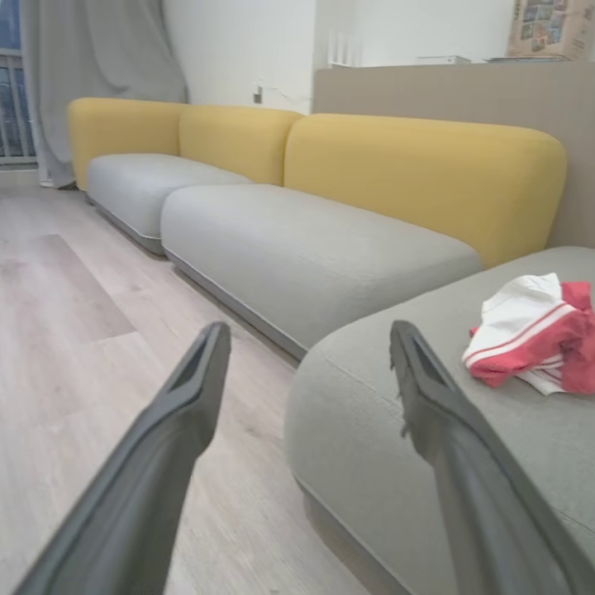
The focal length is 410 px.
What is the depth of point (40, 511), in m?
0.671
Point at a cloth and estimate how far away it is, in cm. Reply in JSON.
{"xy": [538, 335], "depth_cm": 46.7}
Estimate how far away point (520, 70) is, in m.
1.317
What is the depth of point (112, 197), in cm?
203.4
